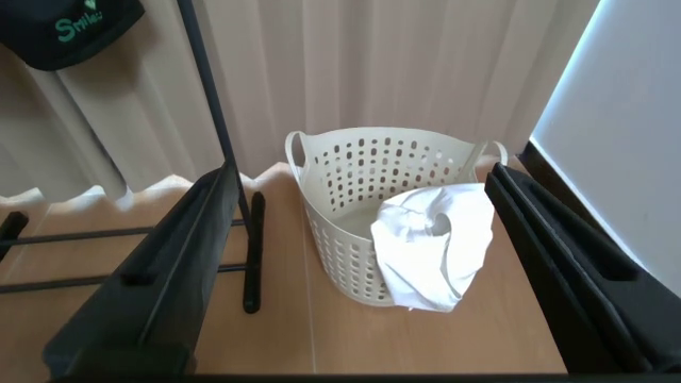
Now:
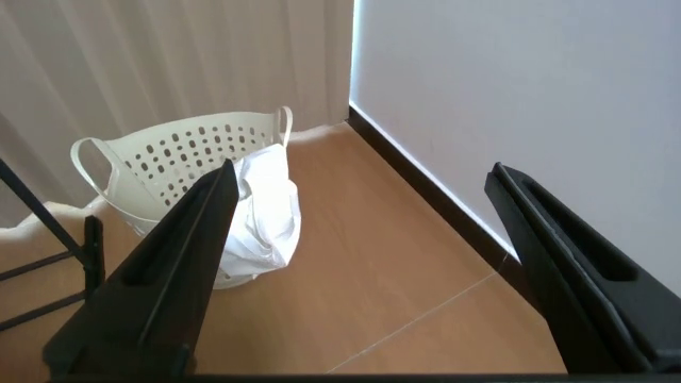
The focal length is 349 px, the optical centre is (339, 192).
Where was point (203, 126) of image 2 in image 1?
[391, 137]
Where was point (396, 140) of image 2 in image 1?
[582, 196]
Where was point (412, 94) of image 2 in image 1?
[630, 152]
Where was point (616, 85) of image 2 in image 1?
out of view
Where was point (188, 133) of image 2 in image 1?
[374, 141]
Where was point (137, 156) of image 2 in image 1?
[325, 154]
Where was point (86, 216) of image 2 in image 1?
[255, 191]
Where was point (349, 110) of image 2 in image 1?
[527, 145]
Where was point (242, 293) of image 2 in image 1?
[384, 313]
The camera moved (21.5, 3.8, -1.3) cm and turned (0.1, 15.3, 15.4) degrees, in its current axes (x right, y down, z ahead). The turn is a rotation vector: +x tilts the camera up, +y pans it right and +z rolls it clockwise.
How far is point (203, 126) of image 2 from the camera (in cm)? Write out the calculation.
Same point in image 1: (391, 137)
Lens distortion: small
With the camera's turn undone = (391, 137) rotated by (-0.1, -15.3, -15.4) degrees = (282, 138)
Shift in x = 282 - 203 = 79 px
Pixels from centre = 282 - 339 = -57 px
Depth = (focal length * move right - pixels from centre * move ahead) / shift = (349 * 21.5 - (-57) * (-1.3)) / 79 = (7503.5 - 74.1) / 79 = 7429.4 / 79 = 94.0 cm
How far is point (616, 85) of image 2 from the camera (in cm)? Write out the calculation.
Same point in image 1: out of view, so can't triangulate
Depth by eye ≈ 57.3 cm
